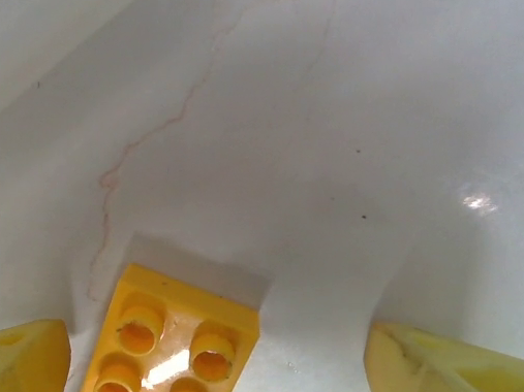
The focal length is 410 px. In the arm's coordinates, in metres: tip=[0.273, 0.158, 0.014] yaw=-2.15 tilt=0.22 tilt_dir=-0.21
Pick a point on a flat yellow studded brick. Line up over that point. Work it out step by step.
Flat yellow studded brick: pixel (165, 362)
Where the gripper would land: (219, 342)
Error right in the image ≈ -0.012 m
Error up in the image ≈ 0.000 m
Image right, in the arm's axes = (cos(yaw), sin(yaw)) = (cos(-2.15), sin(-2.15)) = (-0.547, -0.837)
Image up, in the arm's axes = (-sin(yaw), cos(yaw)) = (0.837, -0.547)
Move = error right × image right + error up × image up = -0.012 × (-0.547, -0.837) + 0.000 × (0.837, -0.547) = (0.007, 0.010) m
New position = tip + move = (0.273, 0.158) + (0.007, 0.010) = (0.280, 0.168) m
Length of the move = √(0.007² + 0.010²) = 0.012 m
Already lined up (within 0.02 m)? 0.012 < 0.02, so yes
